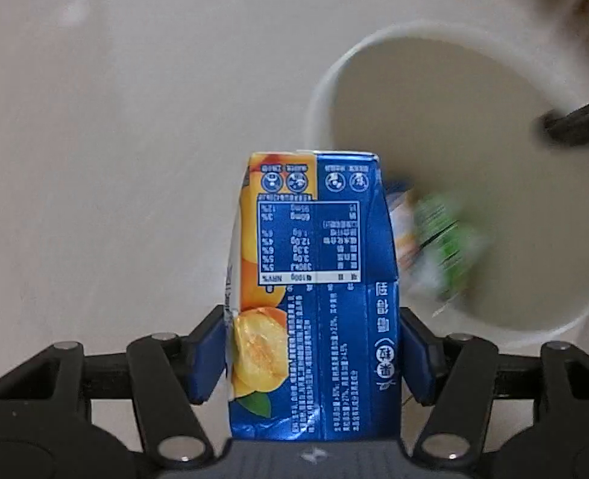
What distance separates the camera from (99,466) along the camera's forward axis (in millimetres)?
57

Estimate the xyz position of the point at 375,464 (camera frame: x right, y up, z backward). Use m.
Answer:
(0.011, -0.033, -0.060)

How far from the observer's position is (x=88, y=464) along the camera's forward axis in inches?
2.25

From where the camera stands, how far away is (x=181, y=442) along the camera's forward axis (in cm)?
6.6

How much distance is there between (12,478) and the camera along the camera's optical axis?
5.0 cm

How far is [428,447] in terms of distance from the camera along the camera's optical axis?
0.205 ft

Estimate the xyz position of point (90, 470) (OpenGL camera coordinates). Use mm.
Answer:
(-30, -34, -56)

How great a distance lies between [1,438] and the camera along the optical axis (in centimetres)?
5.8

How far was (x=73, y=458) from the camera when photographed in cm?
5.8

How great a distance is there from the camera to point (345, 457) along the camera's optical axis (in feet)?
0.203

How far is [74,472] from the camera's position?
55mm

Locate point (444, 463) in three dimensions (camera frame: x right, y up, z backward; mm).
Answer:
(22, -34, -59)
